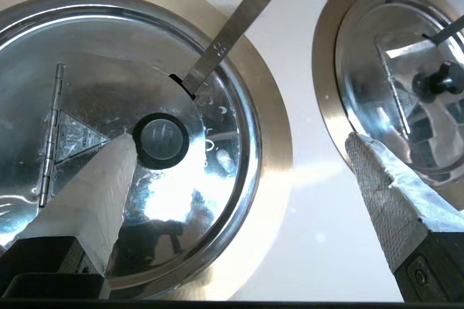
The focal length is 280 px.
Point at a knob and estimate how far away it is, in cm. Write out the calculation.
Pixel: (160, 140)
Endpoints: (155, 113), (168, 168)
Span in pixels = √((168 - 155)² + (168 - 113)²) = 57 px
Real span ≈ 4.5 cm
Distance = focal length × real span / span in pixels = 280 × 4.5 / 57 = 22.1 cm
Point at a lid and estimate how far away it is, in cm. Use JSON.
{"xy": [6, 107], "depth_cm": 20.7}
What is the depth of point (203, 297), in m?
0.227
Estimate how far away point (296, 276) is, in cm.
26.2
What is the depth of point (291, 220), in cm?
27.2
